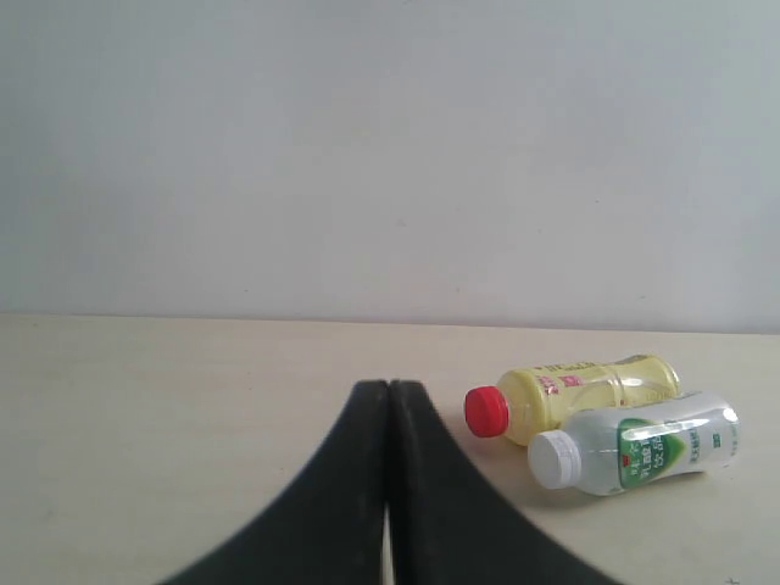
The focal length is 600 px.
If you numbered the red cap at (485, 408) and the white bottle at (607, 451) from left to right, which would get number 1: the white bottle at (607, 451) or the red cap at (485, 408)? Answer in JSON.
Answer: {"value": "the red cap"}
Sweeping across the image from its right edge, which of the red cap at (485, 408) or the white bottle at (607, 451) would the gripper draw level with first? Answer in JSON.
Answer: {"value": "the white bottle"}
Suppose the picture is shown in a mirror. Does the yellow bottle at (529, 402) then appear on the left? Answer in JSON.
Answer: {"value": "yes"}
